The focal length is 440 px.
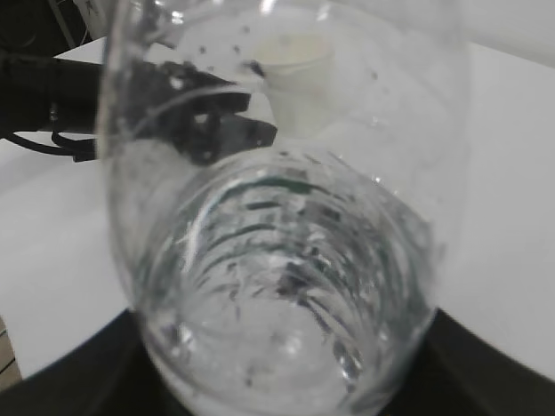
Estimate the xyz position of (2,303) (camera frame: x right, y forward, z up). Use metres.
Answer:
(-0.221, 0.358, -0.077)

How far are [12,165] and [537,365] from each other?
53.1 centimetres

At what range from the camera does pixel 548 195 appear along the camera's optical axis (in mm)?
349

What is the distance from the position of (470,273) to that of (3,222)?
42.3 cm

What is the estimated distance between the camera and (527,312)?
28.5 cm

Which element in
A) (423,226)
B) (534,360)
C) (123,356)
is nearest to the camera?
(123,356)

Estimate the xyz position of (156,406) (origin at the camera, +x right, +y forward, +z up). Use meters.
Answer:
(-0.025, 0.092, -0.041)

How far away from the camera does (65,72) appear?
1.031 ft

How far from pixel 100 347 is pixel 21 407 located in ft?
0.06

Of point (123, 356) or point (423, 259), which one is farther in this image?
point (423, 259)

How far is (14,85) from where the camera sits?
296 mm

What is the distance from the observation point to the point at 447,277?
311 millimetres

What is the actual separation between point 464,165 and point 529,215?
0.07 meters

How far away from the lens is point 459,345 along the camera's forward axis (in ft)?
0.26

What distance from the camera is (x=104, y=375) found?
7.2 cm

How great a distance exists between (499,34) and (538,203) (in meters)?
0.27

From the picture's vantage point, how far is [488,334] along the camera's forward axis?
0.28 meters

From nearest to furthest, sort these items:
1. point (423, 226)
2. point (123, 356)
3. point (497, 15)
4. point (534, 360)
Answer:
1. point (123, 356)
2. point (534, 360)
3. point (423, 226)
4. point (497, 15)

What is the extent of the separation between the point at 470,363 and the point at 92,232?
382mm

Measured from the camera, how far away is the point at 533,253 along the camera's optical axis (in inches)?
12.37

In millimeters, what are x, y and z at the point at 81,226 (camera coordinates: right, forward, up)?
(-182, 409, -17)

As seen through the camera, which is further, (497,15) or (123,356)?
(497,15)

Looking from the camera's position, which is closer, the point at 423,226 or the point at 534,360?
the point at 534,360
